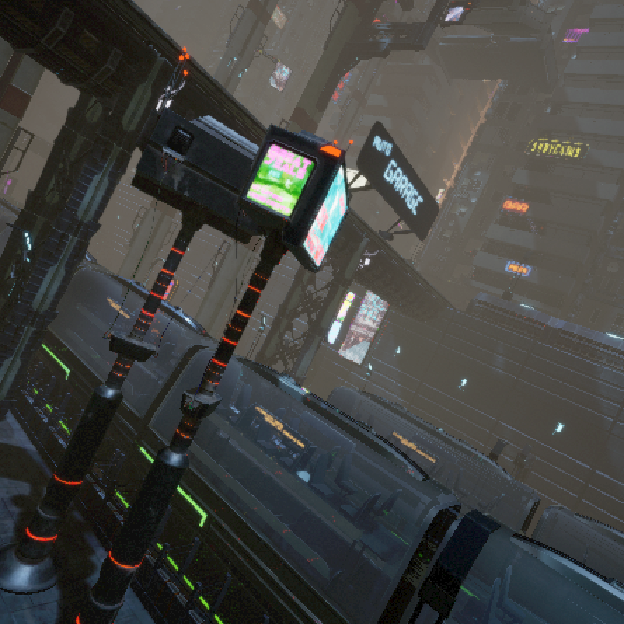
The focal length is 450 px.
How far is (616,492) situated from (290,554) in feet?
79.1

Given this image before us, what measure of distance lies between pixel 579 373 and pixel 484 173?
1055 inches

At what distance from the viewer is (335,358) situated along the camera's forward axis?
126 feet

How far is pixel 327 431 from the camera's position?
1254cm

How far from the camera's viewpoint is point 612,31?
42.8 meters

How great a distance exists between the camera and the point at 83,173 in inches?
519

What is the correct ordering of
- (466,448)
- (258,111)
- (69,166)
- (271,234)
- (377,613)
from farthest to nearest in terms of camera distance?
(258,111), (466,448), (69,166), (377,613), (271,234)

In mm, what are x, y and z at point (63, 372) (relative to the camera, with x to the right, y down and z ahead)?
(-8848, 2151, 16221)

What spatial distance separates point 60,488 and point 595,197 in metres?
45.0

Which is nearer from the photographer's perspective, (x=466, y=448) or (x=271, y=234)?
(x=271, y=234)

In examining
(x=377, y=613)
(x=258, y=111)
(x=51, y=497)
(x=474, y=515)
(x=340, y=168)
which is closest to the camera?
(x=474, y=515)

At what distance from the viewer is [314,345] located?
24624mm

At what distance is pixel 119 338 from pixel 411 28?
28.8 meters

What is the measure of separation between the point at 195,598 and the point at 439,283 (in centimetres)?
4368

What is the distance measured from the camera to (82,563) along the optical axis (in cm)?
988

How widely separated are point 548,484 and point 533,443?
8.21ft

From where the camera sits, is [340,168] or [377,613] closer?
[340,168]

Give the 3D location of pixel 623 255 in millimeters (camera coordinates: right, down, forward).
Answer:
(28026, -5053, 39760)

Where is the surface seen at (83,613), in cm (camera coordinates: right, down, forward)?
(-375, 496, 746)

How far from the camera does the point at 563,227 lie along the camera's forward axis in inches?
1597

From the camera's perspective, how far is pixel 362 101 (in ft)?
164

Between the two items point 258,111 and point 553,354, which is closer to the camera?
point 553,354

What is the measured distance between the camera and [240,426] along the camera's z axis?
12039 mm
